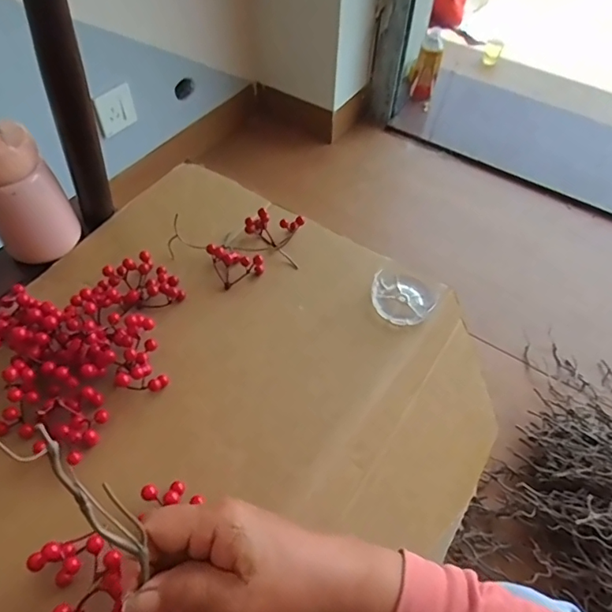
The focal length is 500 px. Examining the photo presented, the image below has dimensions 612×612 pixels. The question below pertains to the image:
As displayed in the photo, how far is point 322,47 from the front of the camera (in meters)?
1.147

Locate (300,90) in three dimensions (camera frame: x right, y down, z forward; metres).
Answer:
(-0.013, -0.540, 1.249)

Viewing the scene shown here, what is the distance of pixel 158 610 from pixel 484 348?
0.832 m

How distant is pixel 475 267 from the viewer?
3.419 ft

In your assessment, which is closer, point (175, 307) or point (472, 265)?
point (175, 307)

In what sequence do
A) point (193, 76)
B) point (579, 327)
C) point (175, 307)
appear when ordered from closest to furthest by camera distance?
point (175, 307) < point (579, 327) < point (193, 76)

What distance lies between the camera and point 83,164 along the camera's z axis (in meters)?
0.483

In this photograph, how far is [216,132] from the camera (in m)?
1.295

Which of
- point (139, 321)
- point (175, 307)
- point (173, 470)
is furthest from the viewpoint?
point (175, 307)

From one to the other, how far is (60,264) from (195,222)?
0.474 ft

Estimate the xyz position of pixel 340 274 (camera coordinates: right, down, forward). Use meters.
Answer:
(0.035, -0.033, 0.513)

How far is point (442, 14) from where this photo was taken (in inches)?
68.83

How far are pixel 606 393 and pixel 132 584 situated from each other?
0.911m

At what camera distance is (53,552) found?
0.308m

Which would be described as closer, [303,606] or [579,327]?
[303,606]

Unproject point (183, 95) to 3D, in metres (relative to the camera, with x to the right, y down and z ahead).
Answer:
(-0.280, -0.482, 1.141)

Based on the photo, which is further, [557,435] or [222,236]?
[557,435]

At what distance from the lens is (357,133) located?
1299 millimetres

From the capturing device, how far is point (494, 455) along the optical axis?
0.817 m

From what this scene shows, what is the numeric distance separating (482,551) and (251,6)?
1.229m

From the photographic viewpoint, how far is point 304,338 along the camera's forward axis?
0.470m

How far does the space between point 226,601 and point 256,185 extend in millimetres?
1130
